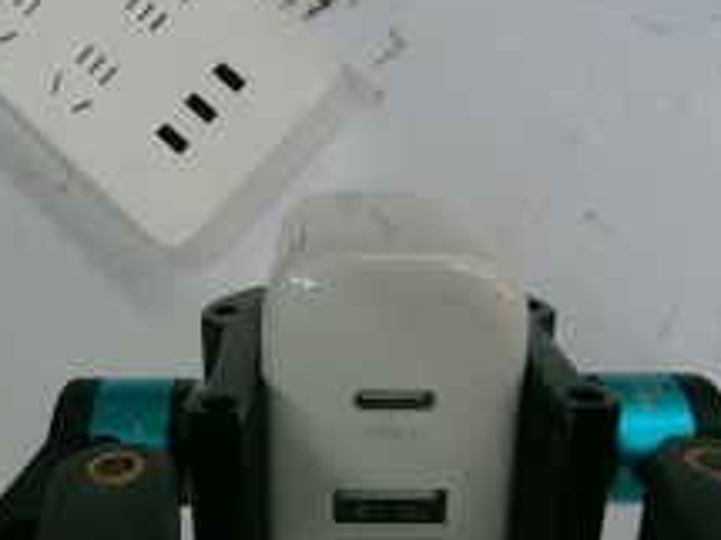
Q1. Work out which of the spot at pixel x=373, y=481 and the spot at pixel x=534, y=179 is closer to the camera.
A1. I'd say the spot at pixel x=373, y=481.

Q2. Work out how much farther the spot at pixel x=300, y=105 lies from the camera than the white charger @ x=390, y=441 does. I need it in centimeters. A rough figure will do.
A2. My estimate is 15 cm.

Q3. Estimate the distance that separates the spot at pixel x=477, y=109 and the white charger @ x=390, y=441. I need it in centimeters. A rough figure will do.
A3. Straight line: 20 cm.

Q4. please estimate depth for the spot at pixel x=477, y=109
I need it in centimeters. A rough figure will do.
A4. About 27 cm from the camera.

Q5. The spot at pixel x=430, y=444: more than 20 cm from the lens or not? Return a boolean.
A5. False

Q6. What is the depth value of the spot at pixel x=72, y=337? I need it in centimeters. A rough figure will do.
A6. 26 cm, roughly.

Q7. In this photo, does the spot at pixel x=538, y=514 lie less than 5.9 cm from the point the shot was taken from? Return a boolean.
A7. False

